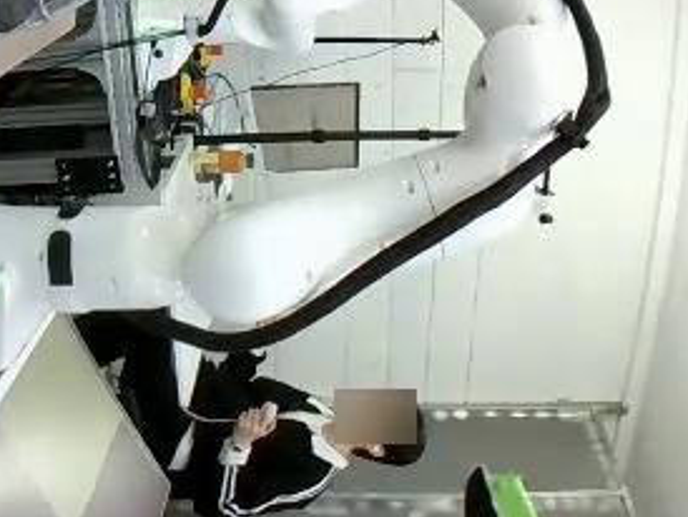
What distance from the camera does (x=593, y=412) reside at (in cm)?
414.5

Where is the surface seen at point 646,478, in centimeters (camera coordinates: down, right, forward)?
(95.2, 137.2, 382.5)

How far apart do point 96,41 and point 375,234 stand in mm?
1207

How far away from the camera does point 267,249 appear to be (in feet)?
2.665

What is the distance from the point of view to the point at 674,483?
3512 mm

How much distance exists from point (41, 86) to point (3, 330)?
65.37 inches

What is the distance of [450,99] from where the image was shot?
11.810 feet

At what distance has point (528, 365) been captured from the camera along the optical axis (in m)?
4.069

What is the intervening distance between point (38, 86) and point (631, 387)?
2961 mm

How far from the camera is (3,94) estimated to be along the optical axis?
237.2cm

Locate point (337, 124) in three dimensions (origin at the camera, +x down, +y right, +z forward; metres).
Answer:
(-0.396, -0.013, 2.664)

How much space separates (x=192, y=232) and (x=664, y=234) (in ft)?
10.745

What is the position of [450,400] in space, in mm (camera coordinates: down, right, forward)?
(649, 505, 4161)

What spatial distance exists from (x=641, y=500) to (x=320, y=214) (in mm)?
3494

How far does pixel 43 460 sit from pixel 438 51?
284.1 centimetres

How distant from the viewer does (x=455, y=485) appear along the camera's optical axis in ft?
12.176

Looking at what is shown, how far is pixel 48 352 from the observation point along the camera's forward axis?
106.0cm

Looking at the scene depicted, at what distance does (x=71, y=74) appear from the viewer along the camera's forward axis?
2.397m
